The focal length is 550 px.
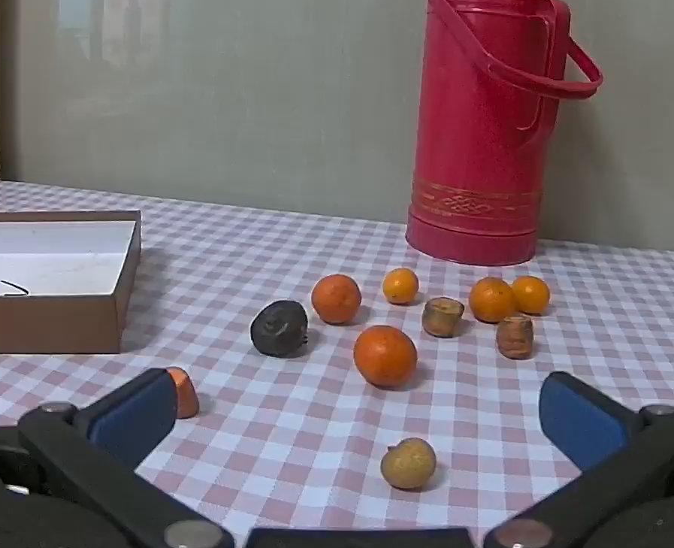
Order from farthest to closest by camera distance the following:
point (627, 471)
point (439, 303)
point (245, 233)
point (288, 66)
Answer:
1. point (288, 66)
2. point (245, 233)
3. point (439, 303)
4. point (627, 471)

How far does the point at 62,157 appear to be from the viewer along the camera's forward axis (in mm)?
834

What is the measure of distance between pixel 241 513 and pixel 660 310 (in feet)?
1.455

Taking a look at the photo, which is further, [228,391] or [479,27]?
[479,27]

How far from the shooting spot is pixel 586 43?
0.614 m

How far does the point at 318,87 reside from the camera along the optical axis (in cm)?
71.1

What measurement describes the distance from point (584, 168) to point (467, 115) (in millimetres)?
227

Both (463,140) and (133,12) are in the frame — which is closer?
(463,140)

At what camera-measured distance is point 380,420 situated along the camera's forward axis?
1.087 ft

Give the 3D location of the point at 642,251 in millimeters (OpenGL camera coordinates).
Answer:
(397, 25, -653)

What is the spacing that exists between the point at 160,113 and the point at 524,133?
1.701 feet

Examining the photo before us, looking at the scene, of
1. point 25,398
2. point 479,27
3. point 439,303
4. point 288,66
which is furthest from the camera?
point 288,66

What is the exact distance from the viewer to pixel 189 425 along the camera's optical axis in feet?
1.033

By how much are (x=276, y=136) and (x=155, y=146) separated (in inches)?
7.66

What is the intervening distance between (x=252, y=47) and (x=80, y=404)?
0.552 meters

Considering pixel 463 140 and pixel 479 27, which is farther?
pixel 463 140

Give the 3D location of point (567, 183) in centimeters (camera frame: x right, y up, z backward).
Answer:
(30.0, 11.6, -68.0)

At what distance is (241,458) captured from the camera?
0.955 ft

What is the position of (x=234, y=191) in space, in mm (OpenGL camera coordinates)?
(-148, 117, -787)

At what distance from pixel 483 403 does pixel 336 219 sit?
1.338 ft

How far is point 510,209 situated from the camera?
0.571m

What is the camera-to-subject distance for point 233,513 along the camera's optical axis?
0.827 ft

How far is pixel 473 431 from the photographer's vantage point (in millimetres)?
323
